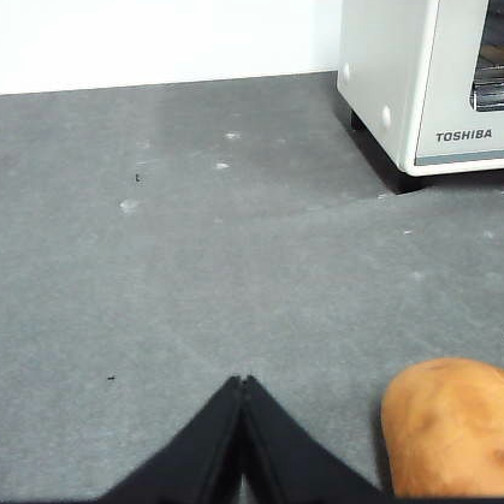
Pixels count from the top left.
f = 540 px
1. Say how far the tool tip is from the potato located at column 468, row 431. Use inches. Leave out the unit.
4.0
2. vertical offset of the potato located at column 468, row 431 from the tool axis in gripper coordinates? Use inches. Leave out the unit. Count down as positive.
1.6
